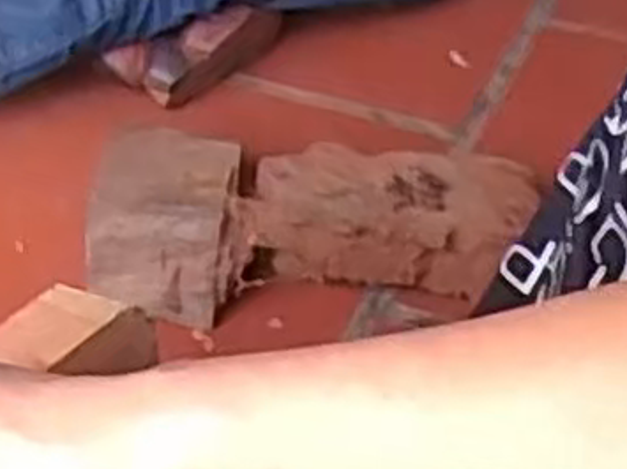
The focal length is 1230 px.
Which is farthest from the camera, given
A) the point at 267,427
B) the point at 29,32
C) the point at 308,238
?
the point at 29,32

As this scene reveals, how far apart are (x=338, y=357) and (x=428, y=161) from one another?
22.29 inches

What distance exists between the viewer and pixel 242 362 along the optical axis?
343mm

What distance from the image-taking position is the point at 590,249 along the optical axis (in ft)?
1.566

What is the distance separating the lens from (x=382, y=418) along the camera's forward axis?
33.1 cm

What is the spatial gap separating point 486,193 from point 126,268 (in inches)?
10.30

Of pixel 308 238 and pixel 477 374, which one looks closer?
pixel 477 374

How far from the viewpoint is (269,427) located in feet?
1.069

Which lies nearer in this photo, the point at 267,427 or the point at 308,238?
the point at 267,427

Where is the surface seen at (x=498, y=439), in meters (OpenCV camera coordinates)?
(0.047, 0.053, 0.332)

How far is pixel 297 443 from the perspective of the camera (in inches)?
12.91

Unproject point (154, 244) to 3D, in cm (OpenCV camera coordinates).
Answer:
(-10.9, 0.7, 84.3)

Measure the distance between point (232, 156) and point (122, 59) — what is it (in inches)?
8.93

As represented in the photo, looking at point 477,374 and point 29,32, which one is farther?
point 29,32

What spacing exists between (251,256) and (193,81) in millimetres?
291

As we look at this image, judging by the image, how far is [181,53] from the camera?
1079 mm

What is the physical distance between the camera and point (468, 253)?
86.3cm

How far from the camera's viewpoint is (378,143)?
45.50 inches

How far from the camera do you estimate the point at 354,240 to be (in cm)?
85.7

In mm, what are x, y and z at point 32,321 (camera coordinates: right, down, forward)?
(-128, 40, 554)

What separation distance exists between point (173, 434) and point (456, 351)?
3.13 inches

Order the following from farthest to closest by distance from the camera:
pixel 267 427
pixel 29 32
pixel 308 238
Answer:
pixel 29 32
pixel 308 238
pixel 267 427

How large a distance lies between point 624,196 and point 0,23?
2.034 ft
